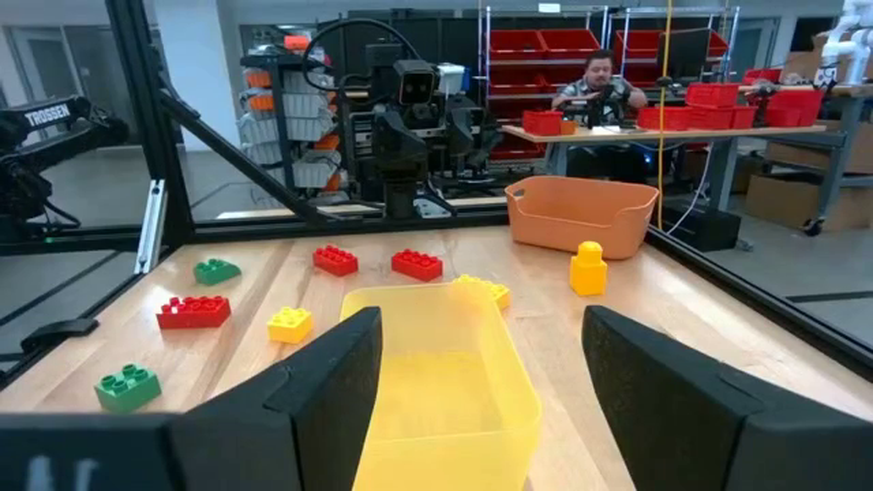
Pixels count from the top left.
How wide does the yellow block at pixel (289, 326) measure?
1) 0.077 metres
2) 0.041 metres
3) 0.275 metres
4) 0.146 metres
2) 0.041 metres
How much distance separates the camera from the green block at pixel (126, 389)?
1) 0.180 metres
2) 0.627 metres
3) 0.336 metres
4) 1.168 metres
3) 0.336 metres
Range to the yellow bin?
1) 0.234 metres
2) 0.764 metres
3) 0.130 metres
4) 0.423 metres
1) 0.234 metres
